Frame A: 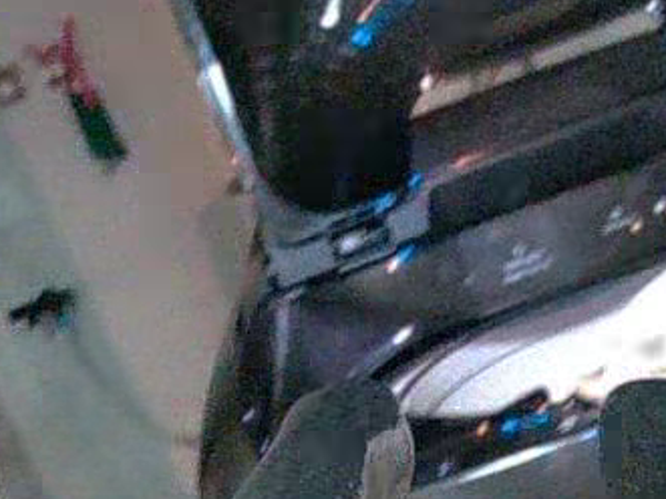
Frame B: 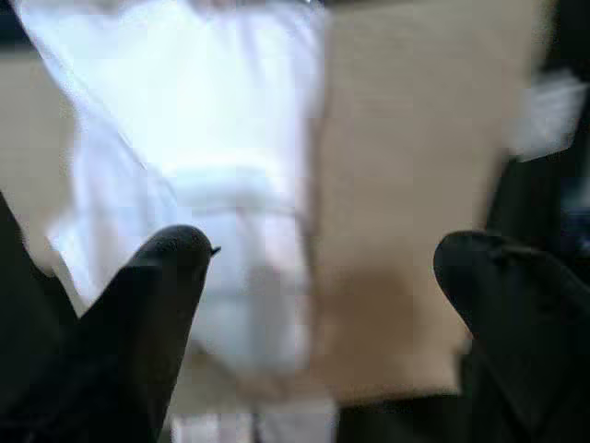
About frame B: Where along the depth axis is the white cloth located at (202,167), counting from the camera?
183 millimeters
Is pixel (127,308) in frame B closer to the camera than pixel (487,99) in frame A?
yes
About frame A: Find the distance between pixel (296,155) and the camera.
643 millimeters
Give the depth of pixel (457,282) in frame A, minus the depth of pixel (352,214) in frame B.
473 millimeters
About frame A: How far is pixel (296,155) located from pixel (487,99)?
178 millimeters
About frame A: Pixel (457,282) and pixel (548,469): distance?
398 millimeters
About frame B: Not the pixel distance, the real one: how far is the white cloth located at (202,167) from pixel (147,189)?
31 millimeters
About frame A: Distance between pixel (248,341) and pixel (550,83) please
354 millimeters
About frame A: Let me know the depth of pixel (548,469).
287 millimeters
